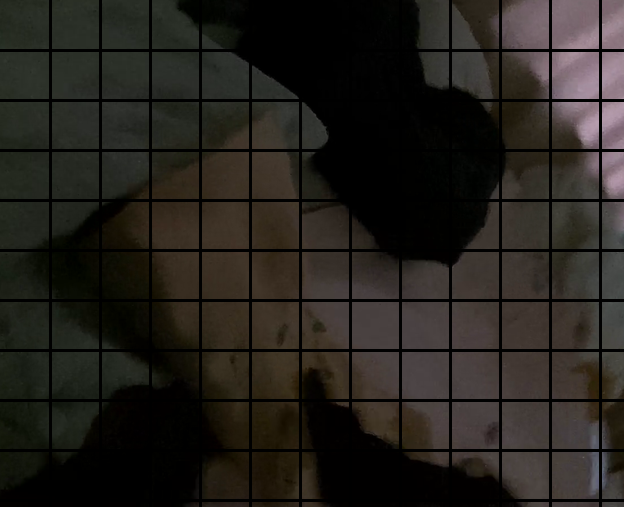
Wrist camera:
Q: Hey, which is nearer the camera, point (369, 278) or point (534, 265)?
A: Point (369, 278).
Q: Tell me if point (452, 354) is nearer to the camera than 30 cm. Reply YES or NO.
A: YES.
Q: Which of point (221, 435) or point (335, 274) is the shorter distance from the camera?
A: Point (221, 435).
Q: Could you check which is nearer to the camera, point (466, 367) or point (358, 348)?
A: Point (358, 348).
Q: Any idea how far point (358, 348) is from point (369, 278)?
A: 4.6 cm.
